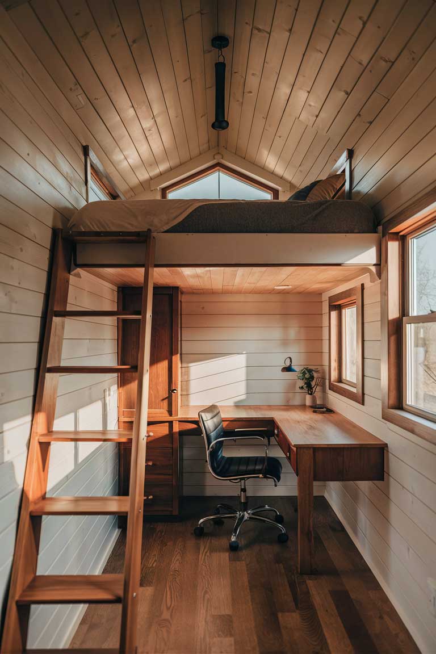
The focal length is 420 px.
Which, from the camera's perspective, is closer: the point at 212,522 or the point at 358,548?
the point at 358,548

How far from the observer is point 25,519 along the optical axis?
171cm

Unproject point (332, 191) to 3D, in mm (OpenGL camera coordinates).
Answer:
(789, 934, -2906)

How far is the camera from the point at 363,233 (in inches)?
97.7

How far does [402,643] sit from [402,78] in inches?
111

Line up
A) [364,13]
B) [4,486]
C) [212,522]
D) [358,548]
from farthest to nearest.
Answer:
[212,522], [358,548], [364,13], [4,486]

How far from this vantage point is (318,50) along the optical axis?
96.4 inches

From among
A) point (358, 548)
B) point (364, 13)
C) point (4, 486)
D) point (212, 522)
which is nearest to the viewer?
point (4, 486)

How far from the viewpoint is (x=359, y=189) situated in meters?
2.81

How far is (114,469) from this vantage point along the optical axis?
11.5ft

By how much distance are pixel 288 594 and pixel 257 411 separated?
5.26ft

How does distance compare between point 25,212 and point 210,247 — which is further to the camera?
point 210,247

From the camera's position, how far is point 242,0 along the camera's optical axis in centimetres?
242

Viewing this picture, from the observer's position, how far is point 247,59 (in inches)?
113

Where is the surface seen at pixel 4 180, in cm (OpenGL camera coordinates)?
(-84, 57, -165)

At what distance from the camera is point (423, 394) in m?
2.20

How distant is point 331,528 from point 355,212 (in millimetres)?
2469

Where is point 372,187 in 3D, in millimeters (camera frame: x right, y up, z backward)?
(954, 863, -2598)

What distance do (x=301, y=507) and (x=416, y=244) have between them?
1.77 m

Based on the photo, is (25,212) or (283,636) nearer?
(25,212)

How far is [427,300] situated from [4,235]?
1987 mm

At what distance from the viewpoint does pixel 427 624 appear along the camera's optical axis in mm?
1968

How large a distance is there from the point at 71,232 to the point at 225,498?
9.76ft
